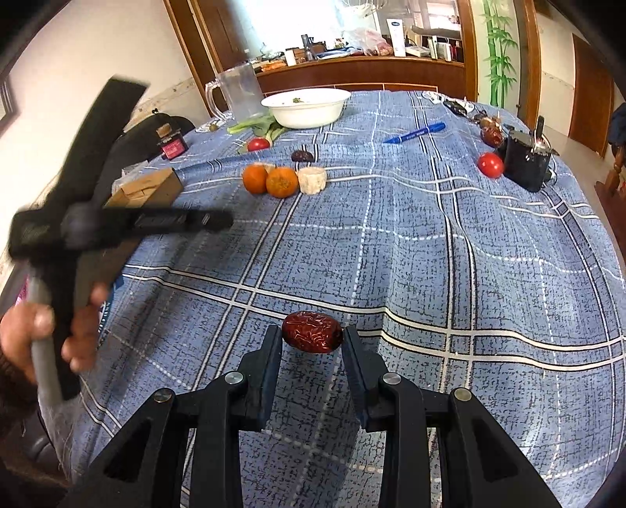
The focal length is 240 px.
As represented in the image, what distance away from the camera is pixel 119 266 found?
0.238m

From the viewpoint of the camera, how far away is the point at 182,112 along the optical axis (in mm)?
1235

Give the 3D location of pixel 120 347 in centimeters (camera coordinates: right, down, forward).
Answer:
(-18.1, 7.4, 16.8)

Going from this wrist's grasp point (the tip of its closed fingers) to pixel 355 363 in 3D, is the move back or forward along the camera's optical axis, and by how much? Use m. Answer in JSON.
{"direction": "back", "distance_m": 0.041}

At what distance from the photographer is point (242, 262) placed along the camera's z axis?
0.196 meters

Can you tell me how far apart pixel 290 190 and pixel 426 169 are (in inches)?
5.73

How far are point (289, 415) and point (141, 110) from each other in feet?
5.827

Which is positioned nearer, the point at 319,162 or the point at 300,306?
the point at 300,306

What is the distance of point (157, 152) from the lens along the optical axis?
104.5 cm

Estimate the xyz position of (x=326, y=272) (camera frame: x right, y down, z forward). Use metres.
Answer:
(0.012, 0.002, 0.170)

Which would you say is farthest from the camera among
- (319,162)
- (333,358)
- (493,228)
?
(319,162)

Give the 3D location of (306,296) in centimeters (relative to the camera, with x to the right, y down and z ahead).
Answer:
(-0.2, 1.8, 16.2)

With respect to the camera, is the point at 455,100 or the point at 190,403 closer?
the point at 190,403

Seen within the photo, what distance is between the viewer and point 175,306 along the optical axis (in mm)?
184

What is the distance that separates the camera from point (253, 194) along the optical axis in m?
0.256

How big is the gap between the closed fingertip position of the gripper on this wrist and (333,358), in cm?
2.0

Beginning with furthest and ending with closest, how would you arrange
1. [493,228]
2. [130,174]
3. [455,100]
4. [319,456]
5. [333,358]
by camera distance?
[130,174], [455,100], [493,228], [333,358], [319,456]

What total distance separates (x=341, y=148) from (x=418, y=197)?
0.126m

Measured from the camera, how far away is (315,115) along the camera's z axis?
31.8cm

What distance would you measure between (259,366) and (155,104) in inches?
70.74

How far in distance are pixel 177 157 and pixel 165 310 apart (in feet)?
1.472

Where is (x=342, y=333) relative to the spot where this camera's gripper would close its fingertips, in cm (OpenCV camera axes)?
(1.5, -0.4, -1.3)

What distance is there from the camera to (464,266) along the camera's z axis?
0.465 feet

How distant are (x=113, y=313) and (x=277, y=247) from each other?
0.202 meters

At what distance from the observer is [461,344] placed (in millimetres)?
115

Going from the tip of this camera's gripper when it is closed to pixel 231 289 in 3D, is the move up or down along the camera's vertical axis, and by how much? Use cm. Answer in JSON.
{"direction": "up", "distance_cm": 2.1}

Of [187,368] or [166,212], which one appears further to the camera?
[187,368]
